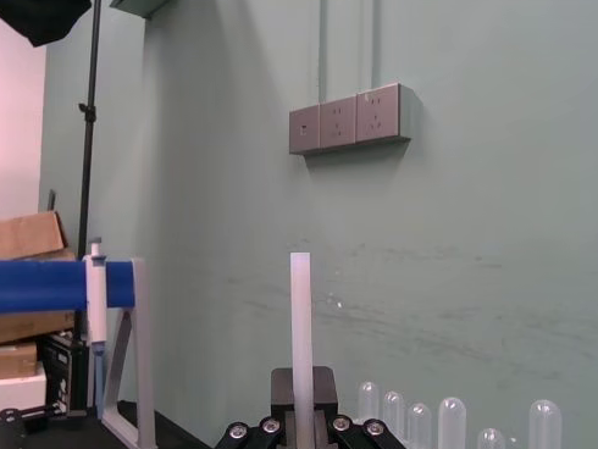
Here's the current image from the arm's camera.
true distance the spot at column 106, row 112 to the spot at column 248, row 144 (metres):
0.94
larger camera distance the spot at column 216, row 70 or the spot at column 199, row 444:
spot at column 216, row 70
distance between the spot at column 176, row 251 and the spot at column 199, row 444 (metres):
0.71
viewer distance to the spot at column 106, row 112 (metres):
1.79
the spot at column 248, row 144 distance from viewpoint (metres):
1.12
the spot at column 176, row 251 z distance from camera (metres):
1.35
